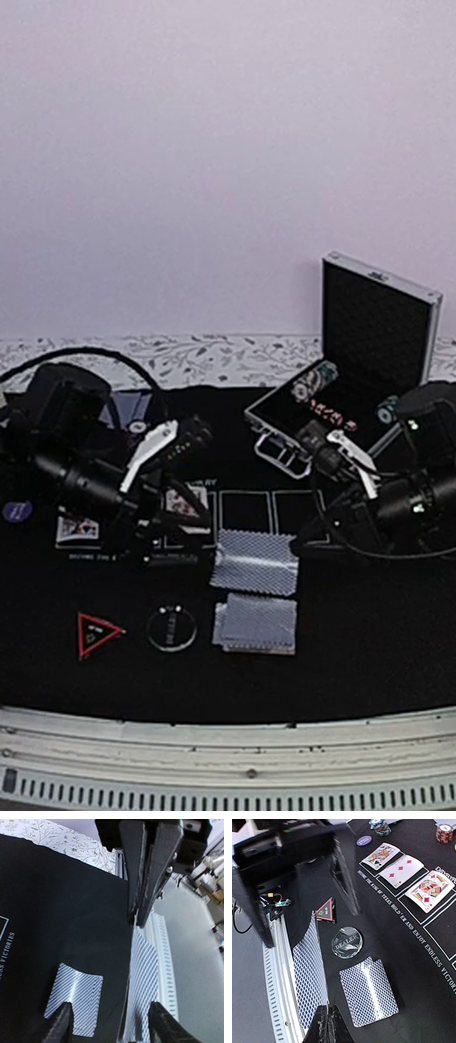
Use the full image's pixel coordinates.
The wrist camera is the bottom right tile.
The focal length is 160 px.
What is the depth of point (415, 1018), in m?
0.178
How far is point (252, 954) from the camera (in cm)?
46.1
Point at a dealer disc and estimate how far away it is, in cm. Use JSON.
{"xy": [347, 942], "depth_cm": 28.9}
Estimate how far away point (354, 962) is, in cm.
27.1
